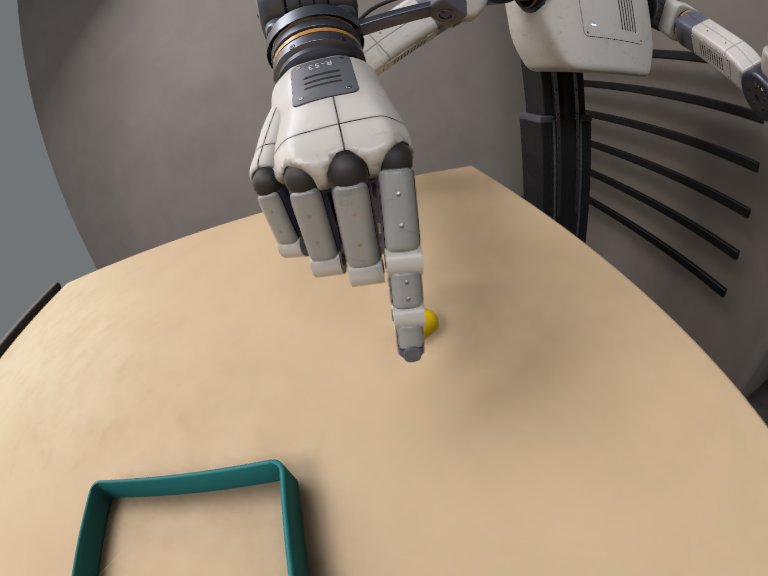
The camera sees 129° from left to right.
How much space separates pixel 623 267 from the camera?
4.163ft

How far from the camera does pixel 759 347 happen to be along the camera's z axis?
0.566 m

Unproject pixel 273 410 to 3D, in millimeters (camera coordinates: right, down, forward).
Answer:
(-73, 81, 208)

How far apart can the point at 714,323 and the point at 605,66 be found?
0.949 m

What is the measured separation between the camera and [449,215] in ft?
1.362

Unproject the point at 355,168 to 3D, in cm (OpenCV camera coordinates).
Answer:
(-1.2, -4.8, 13.2)

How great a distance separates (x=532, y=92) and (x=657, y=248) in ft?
2.775

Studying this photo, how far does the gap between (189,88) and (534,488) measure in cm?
276.8

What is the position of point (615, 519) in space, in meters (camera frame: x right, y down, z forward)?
(0.107, 0.107, 0.106)

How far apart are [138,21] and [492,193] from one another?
289.6 centimetres

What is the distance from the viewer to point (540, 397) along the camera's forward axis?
17.8 centimetres

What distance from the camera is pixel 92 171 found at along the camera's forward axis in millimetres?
2032

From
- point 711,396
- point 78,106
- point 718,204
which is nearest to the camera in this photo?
point 711,396

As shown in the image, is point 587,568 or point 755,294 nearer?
point 587,568

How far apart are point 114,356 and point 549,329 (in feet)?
1.402

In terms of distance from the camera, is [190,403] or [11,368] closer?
[190,403]

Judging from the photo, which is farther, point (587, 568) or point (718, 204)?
point (718, 204)

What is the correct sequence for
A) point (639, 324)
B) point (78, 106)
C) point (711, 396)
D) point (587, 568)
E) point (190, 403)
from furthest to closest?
point (78, 106)
point (190, 403)
point (639, 324)
point (711, 396)
point (587, 568)

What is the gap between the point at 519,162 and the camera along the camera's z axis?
2.508 meters

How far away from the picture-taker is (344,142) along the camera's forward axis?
5.21 inches

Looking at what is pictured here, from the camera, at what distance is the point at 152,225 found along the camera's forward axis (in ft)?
7.853

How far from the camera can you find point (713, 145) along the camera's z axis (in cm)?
56.8

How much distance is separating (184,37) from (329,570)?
2839 mm
